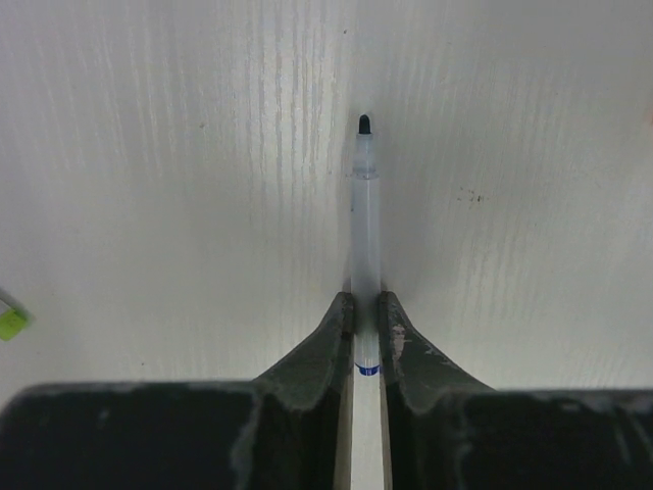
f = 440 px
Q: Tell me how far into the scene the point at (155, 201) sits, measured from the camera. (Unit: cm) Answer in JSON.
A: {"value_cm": 15}
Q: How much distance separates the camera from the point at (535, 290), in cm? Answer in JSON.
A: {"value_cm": 14}
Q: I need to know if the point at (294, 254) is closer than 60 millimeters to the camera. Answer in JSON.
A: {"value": false}
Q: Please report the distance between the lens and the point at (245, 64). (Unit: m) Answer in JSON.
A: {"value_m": 0.12}
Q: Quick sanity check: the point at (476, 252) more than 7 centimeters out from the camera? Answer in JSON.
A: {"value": true}
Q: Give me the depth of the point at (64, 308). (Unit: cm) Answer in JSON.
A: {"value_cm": 17}
